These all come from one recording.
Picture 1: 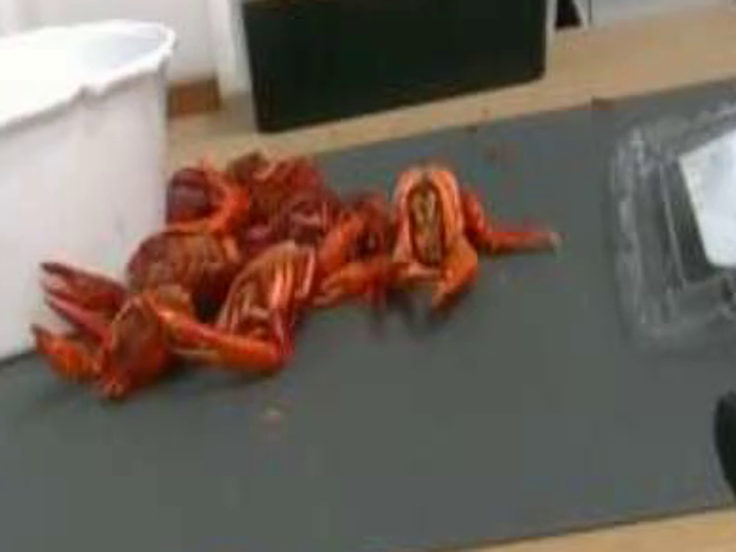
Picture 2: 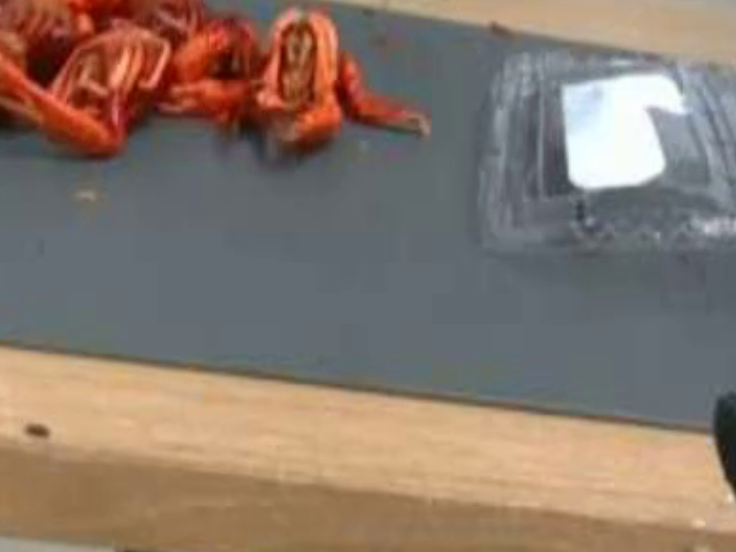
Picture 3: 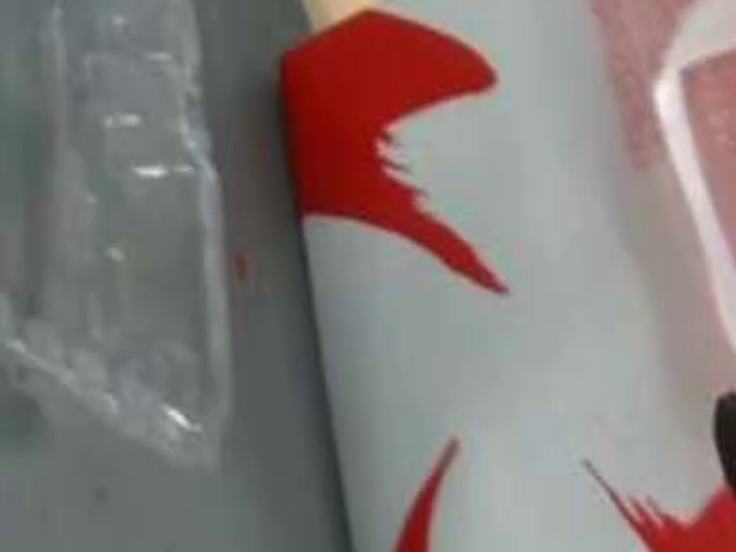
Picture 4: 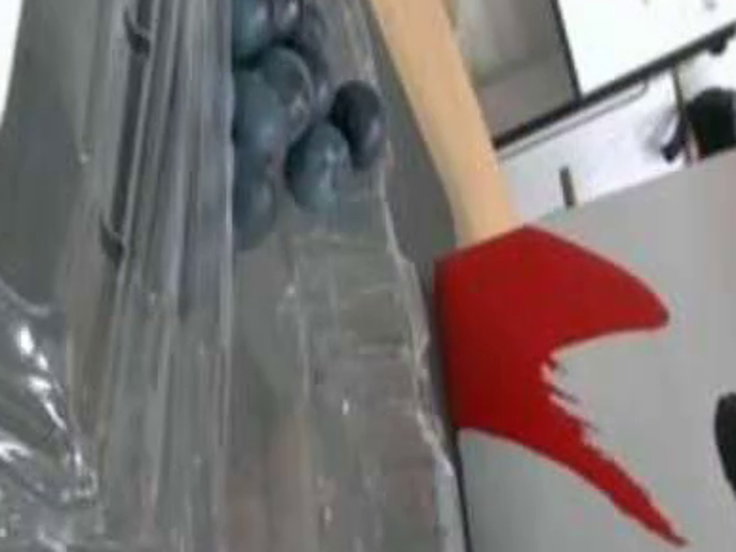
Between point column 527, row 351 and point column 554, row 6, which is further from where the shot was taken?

Point column 554, row 6

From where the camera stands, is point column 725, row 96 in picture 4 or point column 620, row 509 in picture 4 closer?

Point column 620, row 509 in picture 4

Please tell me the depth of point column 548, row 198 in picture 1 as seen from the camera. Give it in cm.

Approximately 53 centimetres

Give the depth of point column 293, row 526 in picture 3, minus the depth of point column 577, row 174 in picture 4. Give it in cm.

-295 centimetres

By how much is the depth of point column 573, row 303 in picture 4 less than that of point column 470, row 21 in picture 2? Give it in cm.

23 centimetres

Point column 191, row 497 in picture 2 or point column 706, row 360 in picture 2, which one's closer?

Point column 191, row 497 in picture 2

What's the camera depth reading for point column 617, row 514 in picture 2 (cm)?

Approximately 24 centimetres

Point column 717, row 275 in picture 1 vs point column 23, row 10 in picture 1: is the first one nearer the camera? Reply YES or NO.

YES

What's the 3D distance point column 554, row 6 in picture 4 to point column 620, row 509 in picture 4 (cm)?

Approximately 274 centimetres

